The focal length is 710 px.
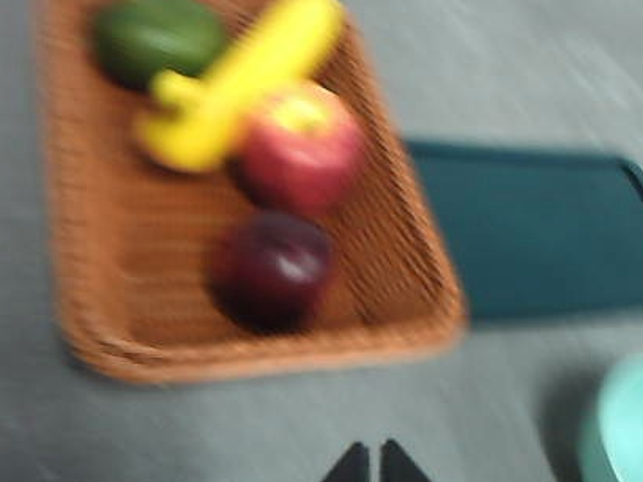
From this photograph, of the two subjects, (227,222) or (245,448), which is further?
(227,222)

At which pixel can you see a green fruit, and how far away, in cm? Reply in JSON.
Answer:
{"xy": [155, 37], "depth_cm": 44.3}

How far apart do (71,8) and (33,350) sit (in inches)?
7.85

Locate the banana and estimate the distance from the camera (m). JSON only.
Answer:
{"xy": [237, 77], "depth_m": 0.437}

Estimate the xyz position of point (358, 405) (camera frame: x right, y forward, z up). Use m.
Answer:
(0.020, 0.391, -0.091)

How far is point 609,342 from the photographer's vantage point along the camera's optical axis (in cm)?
47.7

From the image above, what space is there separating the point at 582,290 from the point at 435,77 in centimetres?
22.1

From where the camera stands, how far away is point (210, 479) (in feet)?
1.13

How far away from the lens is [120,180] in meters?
0.42

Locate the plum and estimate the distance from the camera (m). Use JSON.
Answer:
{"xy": [271, 266], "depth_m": 0.352}

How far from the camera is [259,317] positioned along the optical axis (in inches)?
14.64

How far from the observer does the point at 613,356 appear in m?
0.47

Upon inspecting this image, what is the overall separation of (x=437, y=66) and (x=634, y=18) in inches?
12.77

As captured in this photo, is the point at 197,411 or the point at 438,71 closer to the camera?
the point at 197,411

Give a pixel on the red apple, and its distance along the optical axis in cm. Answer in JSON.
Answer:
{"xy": [303, 147], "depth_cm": 39.6}

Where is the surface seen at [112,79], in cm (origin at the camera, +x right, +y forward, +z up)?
(-12.8, 46.5, 9.9)

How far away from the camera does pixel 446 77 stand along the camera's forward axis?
60.9 centimetres

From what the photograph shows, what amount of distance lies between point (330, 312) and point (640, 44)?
1.780ft

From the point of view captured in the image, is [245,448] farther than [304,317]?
No

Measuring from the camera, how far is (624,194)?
0.58m

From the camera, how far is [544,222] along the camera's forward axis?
0.53m
